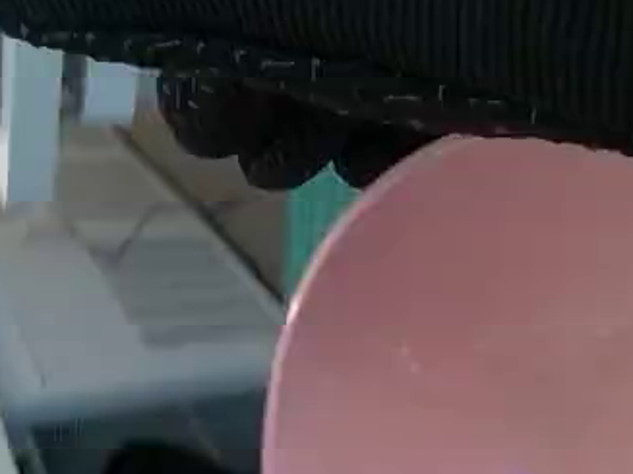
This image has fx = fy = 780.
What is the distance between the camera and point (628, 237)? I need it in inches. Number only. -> 4.8
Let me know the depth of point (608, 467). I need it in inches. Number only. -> 5.7
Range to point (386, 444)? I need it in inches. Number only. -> 5.9
